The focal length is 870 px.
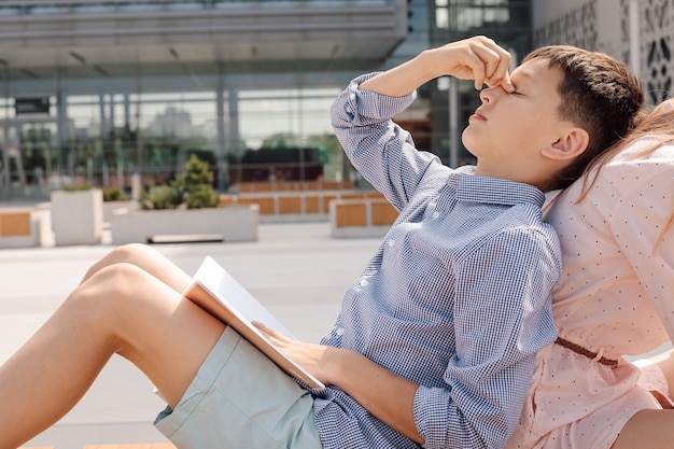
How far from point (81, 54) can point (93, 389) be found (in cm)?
2689

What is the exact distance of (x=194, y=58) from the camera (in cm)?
3186

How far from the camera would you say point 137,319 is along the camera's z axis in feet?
7.07

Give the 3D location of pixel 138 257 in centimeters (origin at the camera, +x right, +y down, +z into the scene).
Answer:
(-60, 10, 264)

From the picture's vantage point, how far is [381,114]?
2898mm

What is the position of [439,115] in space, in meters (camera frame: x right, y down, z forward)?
(3.75, -3.96, 31.66)

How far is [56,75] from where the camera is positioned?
32438mm

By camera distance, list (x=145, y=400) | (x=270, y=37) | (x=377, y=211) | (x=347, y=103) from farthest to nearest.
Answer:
(x=270, y=37) > (x=377, y=211) > (x=145, y=400) > (x=347, y=103)

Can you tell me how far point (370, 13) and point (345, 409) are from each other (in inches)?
1027

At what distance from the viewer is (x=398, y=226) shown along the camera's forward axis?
2469mm

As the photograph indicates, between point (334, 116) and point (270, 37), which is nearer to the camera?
point (334, 116)

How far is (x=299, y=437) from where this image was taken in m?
2.10

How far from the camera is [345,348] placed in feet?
7.97

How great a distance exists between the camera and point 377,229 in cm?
1666

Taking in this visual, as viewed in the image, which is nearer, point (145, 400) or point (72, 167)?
point (145, 400)

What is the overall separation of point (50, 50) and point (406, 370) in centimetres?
2862

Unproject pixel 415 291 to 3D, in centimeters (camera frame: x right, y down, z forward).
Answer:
(20, 17, 226)

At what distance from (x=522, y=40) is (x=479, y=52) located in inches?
1206

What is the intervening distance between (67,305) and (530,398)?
119cm

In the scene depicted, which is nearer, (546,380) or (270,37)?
(546,380)

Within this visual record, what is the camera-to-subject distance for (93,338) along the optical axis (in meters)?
2.16

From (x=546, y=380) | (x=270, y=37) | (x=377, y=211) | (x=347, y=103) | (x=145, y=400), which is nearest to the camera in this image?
(x=546, y=380)

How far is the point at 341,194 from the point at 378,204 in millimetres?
7294
